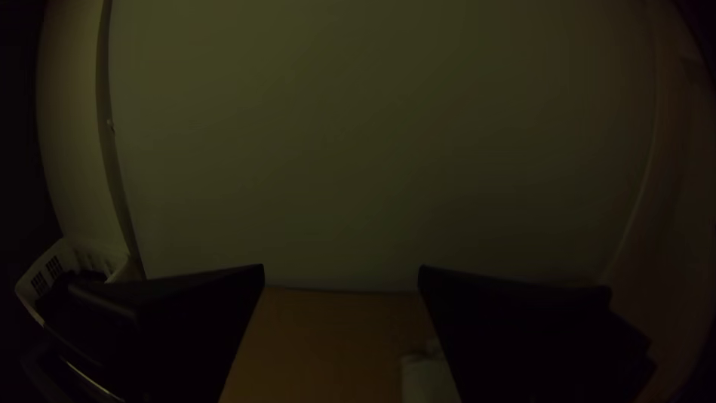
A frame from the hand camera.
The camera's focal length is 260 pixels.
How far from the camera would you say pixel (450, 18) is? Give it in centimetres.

39.5 cm

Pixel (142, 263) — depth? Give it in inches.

24.3 in

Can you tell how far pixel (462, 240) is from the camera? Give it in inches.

23.8 in

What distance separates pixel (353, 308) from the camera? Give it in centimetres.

56.8 cm

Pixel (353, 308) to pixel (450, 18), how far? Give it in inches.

25.9 in

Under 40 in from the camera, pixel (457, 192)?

Yes

